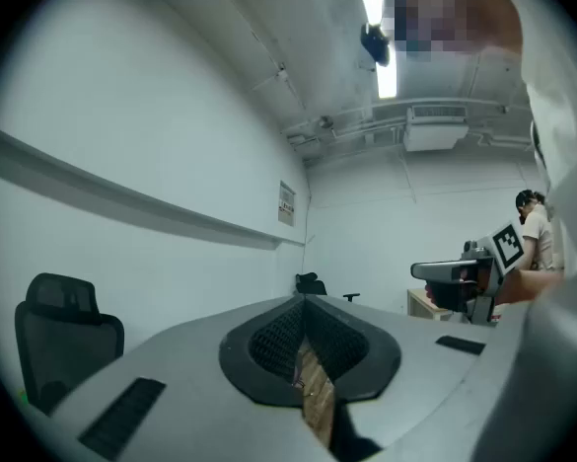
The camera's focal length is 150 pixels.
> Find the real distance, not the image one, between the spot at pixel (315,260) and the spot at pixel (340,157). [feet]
6.8 ft.
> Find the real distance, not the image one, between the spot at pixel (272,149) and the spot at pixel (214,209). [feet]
4.1 ft.
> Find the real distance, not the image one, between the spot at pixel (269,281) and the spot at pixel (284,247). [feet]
1.7 ft.
